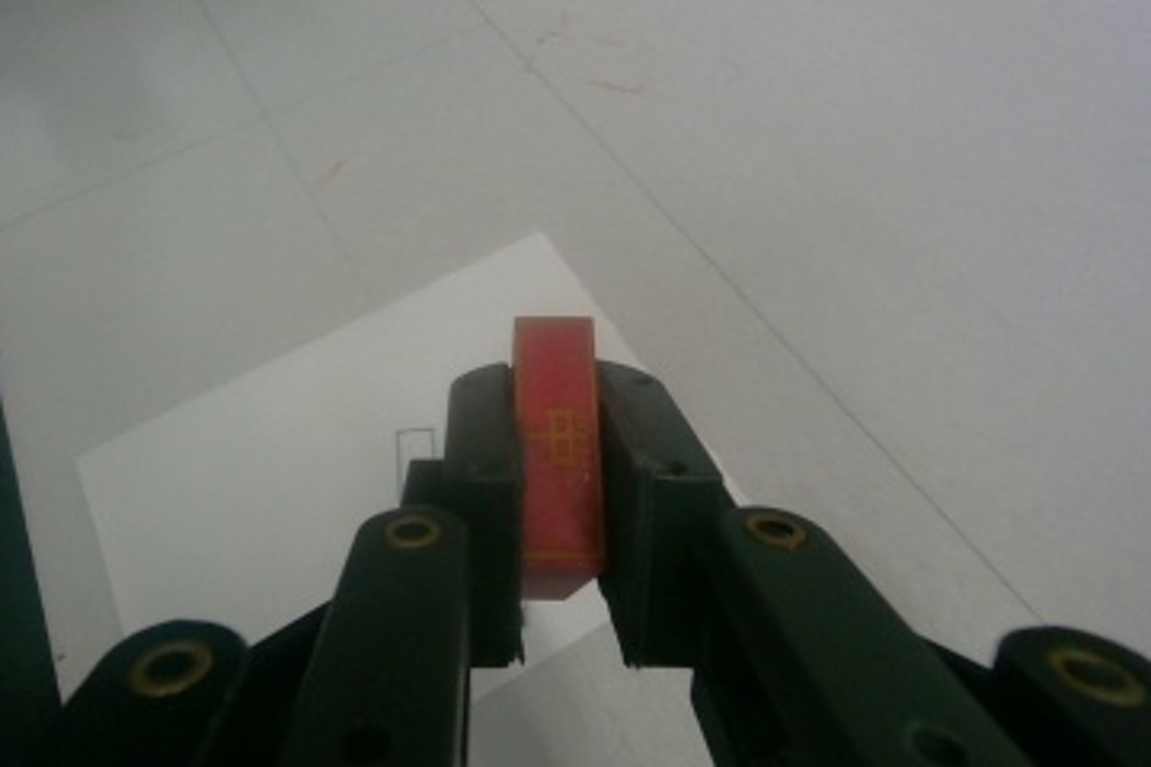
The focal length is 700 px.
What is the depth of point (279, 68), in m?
0.259
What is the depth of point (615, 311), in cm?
19.7
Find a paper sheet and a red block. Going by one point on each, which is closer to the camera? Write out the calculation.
Paper sheet: at (276, 464), depth: about 18.3 cm
Red block: at (557, 445), depth: about 9.2 cm
Depths: 9.2 < 18.3
Closer to the camera: red block
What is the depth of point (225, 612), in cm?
16.6
